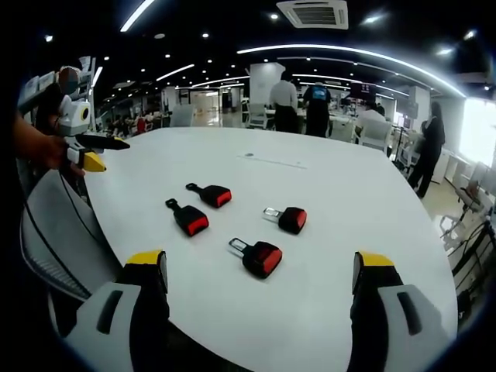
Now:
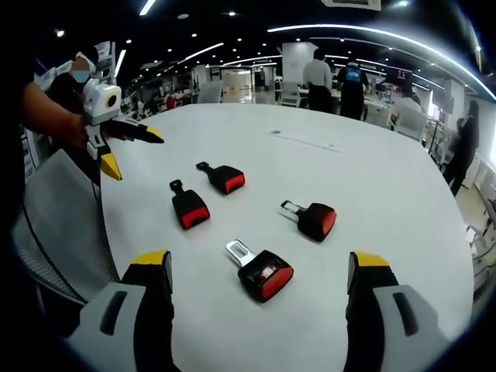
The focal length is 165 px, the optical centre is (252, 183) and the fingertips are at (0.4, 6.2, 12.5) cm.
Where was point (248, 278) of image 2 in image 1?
[252, 260]
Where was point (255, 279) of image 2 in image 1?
[257, 260]
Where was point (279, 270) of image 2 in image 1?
[272, 252]
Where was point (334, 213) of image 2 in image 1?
[304, 212]
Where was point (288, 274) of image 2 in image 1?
[279, 256]
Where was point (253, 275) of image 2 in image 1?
[255, 258]
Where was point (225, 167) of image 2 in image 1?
[213, 186]
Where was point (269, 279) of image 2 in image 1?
[266, 258]
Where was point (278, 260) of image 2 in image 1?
[270, 245]
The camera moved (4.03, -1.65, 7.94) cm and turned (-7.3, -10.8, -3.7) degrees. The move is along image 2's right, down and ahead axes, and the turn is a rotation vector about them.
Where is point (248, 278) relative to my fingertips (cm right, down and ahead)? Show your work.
Match in image 1: (252, 260)
Lens distortion: too large to triangulate
Depth by eye ≈ 15.7 cm
Right of the camera ≈ -0.5 cm
Down from the camera ≈ 10.3 cm
From the fingertips = (right, down, depth) − fingertips = (-0.5, 10.3, 15.7) − (0.4, 6.2, 12.5) = (-0.9, 4.1, 3.2) cm
Between the fingers? no
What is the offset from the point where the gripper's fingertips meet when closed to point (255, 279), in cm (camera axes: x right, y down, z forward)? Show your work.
Match in image 1: (257, 260)
Lens distortion: too large to triangulate
Depth by eye ≈ 15.3 cm
Right of the camera ≈ 0.3 cm
Down from the camera ≈ 10.2 cm
From the fingertips = (right, down, depth) − fingertips = (0.3, 10.2, 15.3) − (0.4, 6.2, 12.5) = (-0.1, 4.0, 2.8) cm
Between the fingers? no
